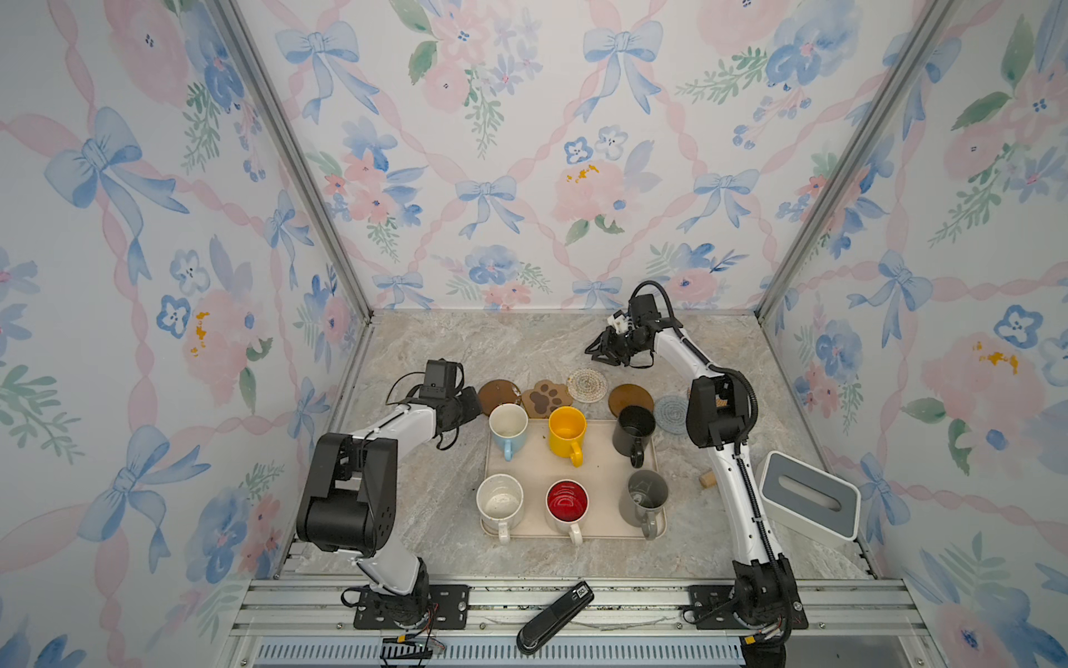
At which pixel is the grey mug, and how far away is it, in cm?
(643, 493), 87.4 cm
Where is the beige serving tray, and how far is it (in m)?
(535, 462), 0.953 m
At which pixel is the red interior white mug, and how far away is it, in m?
(567, 501), 0.864 m
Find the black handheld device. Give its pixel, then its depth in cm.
(580, 594), 73.5 cm
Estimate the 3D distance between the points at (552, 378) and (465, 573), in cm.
48.9
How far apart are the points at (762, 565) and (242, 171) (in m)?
1.130
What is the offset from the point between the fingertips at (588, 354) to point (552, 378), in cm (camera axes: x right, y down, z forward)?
-10.0, 6.4, -3.4
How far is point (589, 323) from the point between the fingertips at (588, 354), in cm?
12.9
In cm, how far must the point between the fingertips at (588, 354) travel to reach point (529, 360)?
16.1
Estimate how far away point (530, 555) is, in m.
0.816
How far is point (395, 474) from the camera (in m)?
0.509
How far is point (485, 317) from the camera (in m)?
1.220
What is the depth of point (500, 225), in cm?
104.9
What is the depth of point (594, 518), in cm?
85.9
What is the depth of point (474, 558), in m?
0.810
